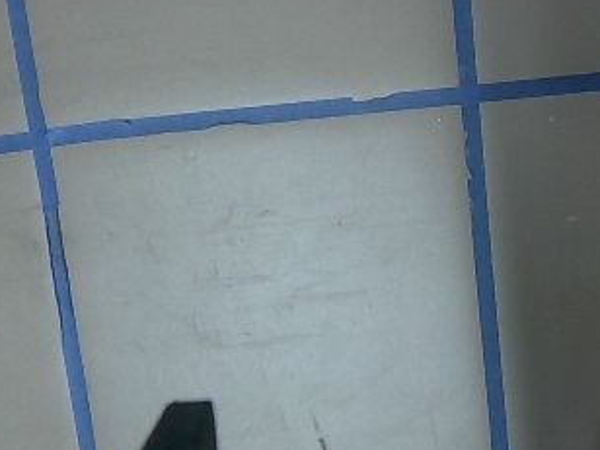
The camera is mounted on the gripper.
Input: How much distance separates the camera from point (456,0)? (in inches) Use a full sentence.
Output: From the lens, point (456,0) is about 18.7 inches away.
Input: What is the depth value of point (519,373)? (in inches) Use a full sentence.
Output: The estimated depth of point (519,373) from the camera is 19.5 inches.
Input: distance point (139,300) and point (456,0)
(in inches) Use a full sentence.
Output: Between point (139,300) and point (456,0), the distance is 9.5 inches.
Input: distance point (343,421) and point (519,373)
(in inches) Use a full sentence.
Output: The estimated distance from point (519,373) to point (343,421) is 4.0 inches.
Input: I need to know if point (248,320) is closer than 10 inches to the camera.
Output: no
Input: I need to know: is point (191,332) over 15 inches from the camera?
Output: yes
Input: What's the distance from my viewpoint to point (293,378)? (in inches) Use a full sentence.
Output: Point (293,378) lies at roughly 20.3 inches from the camera.
